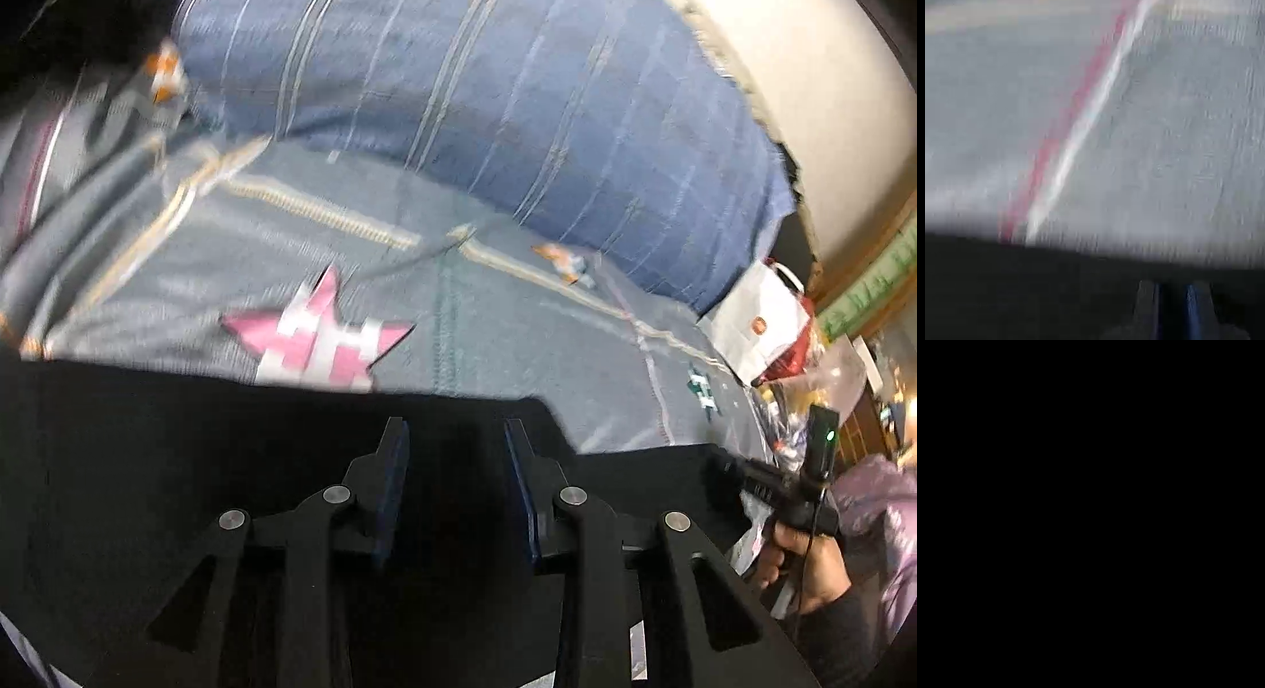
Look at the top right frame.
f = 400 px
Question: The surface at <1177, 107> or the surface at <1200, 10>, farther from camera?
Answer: the surface at <1200, 10>

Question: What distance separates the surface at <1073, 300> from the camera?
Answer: 13.2 centimetres

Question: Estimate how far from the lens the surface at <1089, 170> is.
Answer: 16.4 centimetres

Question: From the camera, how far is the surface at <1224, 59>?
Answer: 18.1 centimetres

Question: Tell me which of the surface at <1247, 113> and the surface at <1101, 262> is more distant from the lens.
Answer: the surface at <1247, 113>

